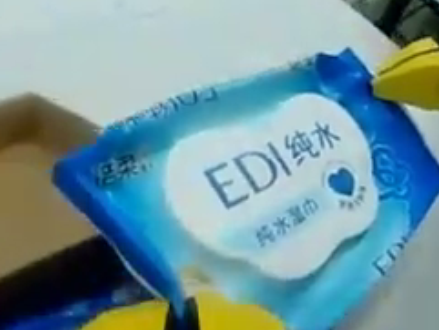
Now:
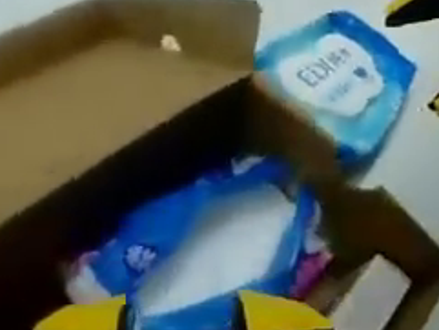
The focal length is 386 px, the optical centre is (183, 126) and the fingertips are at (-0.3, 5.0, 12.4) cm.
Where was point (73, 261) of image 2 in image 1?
out of view
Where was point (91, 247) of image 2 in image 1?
out of view
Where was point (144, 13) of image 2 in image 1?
[53, 129]
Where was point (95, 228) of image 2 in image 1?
out of view
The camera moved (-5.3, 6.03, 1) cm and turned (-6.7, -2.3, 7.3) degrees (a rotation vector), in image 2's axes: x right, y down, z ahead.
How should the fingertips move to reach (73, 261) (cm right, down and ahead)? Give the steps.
In image 1: out of view, so can't triangulate
Depth ≈ 17.9 cm
Right of the camera ≈ -5.5 cm
Down from the camera ≈ 6.7 cm
Offset = (right, down, depth) - fingertips = (-5.5, 6.7, 17.9) - (-0.3, 5.0, 12.4) = (-5.2, 1.7, 5.5) cm
Between the fingers? no
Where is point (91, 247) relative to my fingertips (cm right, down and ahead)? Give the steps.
In image 1: out of view, so can't triangulate
Depth ≈ 18.6 cm
Right of the camera ≈ -4.7 cm
Down from the camera ≈ 6.1 cm
Offset = (right, down, depth) - fingertips = (-4.7, 6.1, 18.6) - (-0.3, 5.0, 12.4) = (-4.4, 1.1, 6.2) cm
Between the fingers? no
